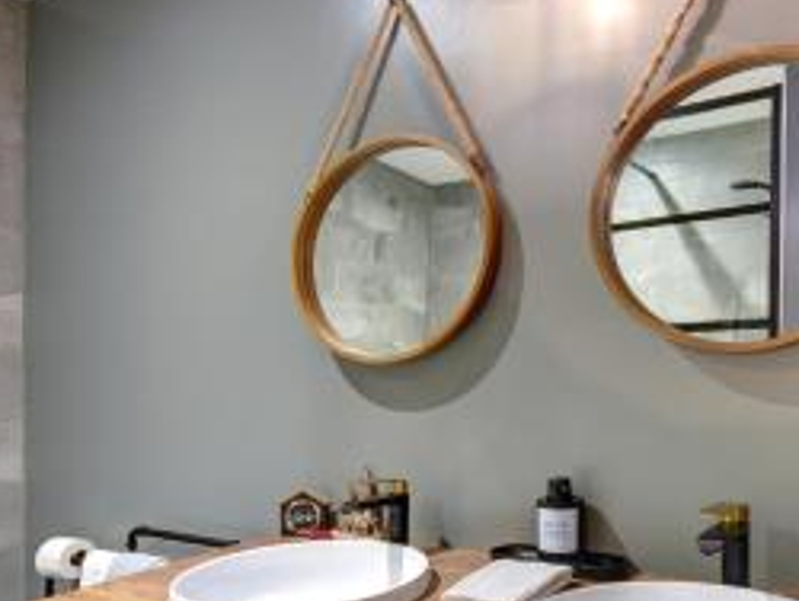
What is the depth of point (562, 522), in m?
1.40
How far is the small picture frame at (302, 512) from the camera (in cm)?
173.6
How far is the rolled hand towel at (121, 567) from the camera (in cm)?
192.8
